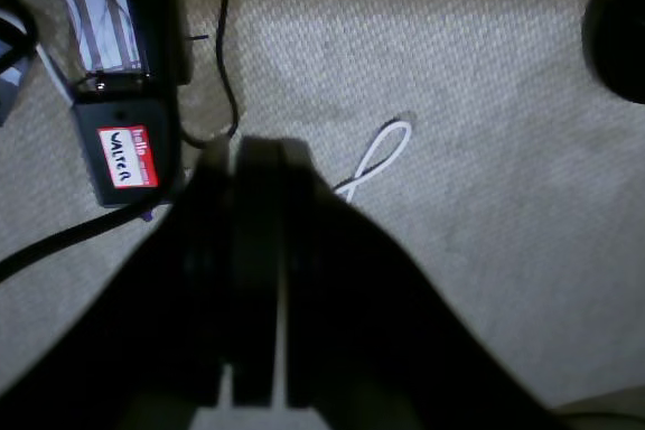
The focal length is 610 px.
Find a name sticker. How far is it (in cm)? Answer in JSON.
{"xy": [125, 155], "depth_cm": 67.4}
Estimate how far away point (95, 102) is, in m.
0.639
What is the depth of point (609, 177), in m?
0.817
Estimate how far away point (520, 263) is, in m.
0.906
